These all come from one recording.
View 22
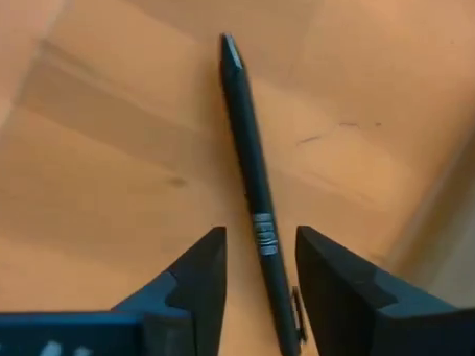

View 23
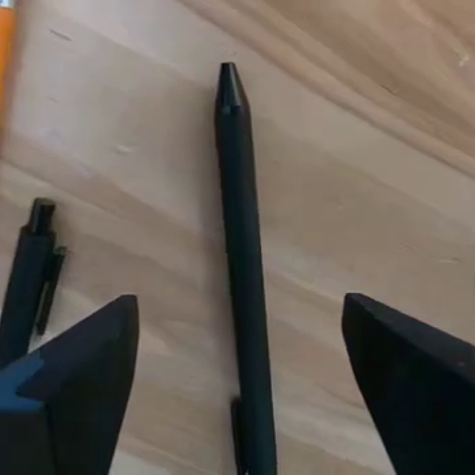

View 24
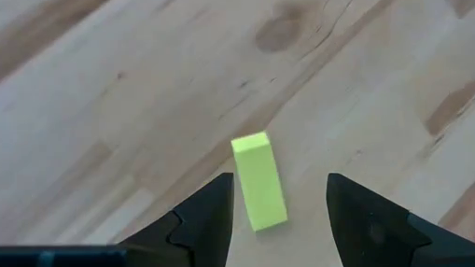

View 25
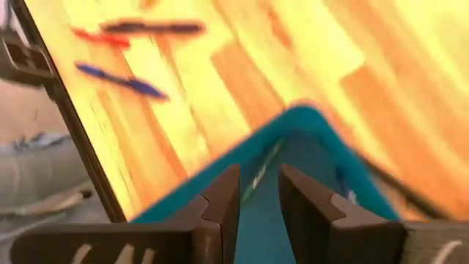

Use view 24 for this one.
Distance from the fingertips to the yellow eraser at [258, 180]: 5.3 cm.
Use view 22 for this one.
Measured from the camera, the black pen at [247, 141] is 12.6 cm away.
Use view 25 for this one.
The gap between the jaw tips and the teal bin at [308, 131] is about 14.5 cm.
